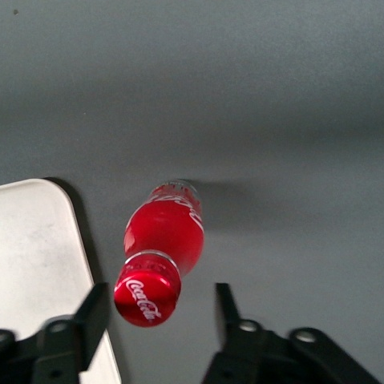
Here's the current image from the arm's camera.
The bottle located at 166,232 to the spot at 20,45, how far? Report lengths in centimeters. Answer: I get 24.1 cm.
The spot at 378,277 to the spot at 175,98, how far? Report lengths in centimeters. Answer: I get 26.8 cm.
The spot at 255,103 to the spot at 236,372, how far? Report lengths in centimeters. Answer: I get 25.2 cm.
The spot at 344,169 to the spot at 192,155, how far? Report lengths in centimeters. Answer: I get 14.5 cm.
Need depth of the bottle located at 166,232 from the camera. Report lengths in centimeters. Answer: 16.6 cm, roughly.
